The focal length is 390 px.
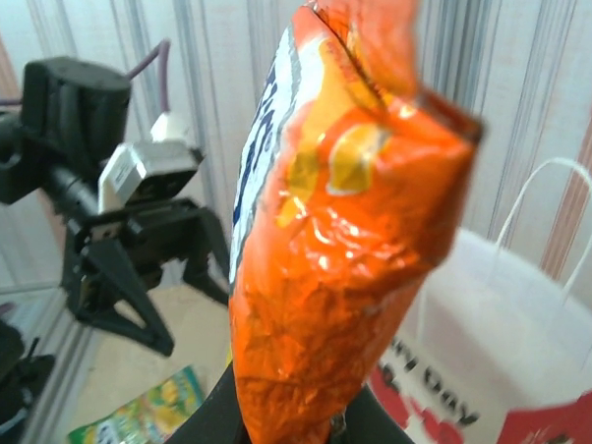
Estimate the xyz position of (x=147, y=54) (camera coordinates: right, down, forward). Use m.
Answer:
(-0.248, -0.279, 0.630)

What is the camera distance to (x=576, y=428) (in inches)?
10.46

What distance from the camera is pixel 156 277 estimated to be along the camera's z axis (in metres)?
0.300

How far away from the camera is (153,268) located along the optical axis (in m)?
0.296

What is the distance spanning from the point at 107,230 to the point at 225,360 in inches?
15.80

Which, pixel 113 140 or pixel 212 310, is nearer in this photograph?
pixel 113 140

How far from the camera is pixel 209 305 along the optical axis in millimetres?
710

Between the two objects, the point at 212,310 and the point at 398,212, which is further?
the point at 212,310

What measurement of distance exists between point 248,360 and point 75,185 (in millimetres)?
283

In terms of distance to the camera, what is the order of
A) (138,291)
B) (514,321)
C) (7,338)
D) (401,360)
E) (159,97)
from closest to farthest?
(138,291) < (401,360) < (514,321) < (7,338) < (159,97)

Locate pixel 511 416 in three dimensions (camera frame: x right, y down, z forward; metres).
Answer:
(0.127, 0.114, 0.231)

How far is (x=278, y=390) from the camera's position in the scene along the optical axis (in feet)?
0.207

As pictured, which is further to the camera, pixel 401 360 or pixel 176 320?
pixel 176 320

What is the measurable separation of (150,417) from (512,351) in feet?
1.366

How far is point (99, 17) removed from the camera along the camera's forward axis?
0.594 meters

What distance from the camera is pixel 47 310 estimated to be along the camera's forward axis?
713 mm

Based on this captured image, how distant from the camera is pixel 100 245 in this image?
23.8 cm

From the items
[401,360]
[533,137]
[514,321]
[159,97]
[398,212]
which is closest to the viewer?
[398,212]

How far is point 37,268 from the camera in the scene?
775 millimetres

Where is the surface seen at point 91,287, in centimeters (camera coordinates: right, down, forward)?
(-13.1, 4.2, 24.5)

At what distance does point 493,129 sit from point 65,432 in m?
0.795

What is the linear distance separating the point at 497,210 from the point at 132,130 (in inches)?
26.11

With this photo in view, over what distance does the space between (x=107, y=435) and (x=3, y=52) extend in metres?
0.591
